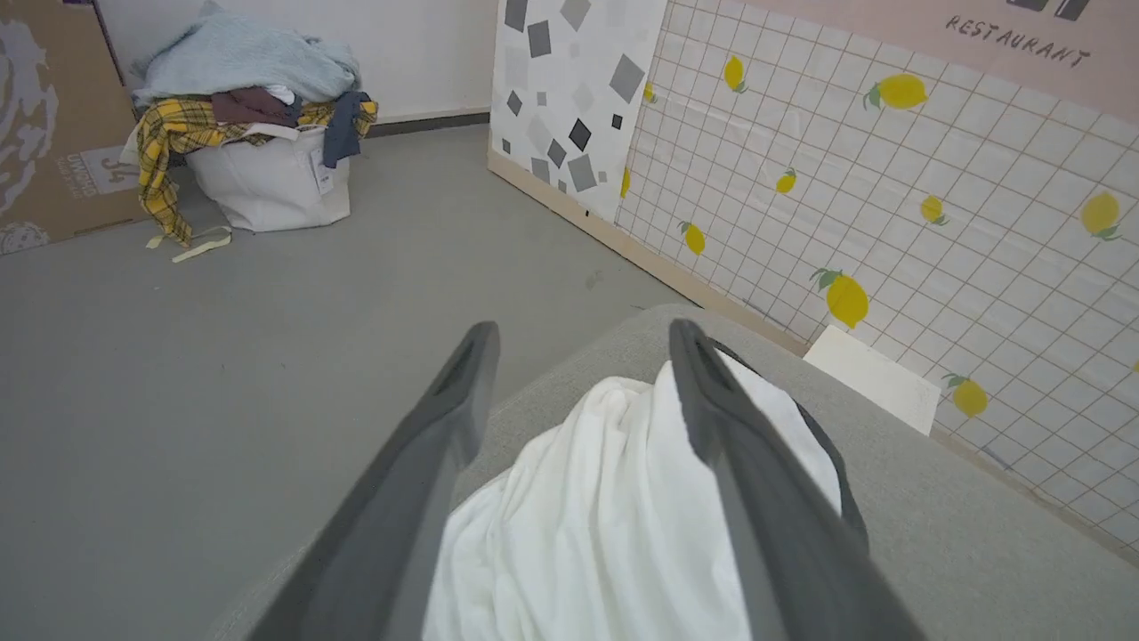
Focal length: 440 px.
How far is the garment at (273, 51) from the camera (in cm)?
92.3
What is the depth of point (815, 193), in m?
0.826
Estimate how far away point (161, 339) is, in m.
0.800
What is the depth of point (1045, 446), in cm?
70.1
